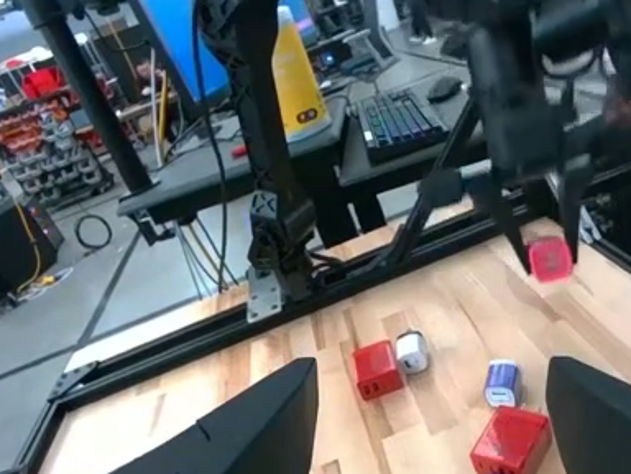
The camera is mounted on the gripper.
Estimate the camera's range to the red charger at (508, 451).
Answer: Approximately 41.0 cm.
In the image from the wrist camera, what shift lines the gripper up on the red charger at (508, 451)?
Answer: Right by 8.2 cm, then down by 20.6 cm.
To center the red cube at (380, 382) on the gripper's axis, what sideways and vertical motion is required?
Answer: Left by 1.9 cm, then down by 22.6 cm.
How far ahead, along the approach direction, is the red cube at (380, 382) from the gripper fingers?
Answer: Approximately 38.2 cm.
